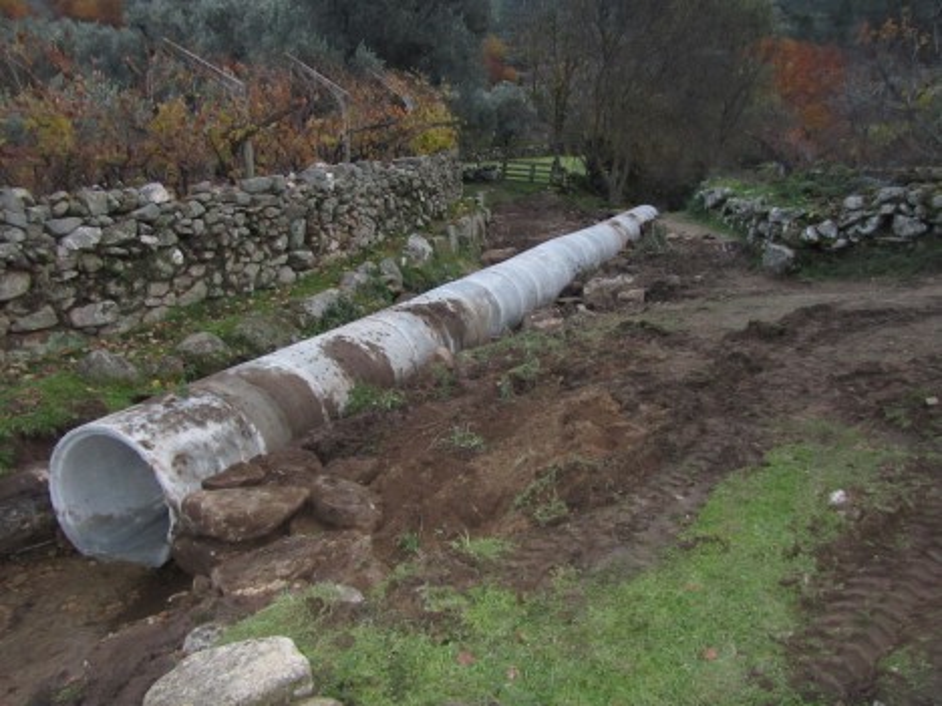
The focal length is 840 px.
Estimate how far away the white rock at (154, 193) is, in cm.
874.2
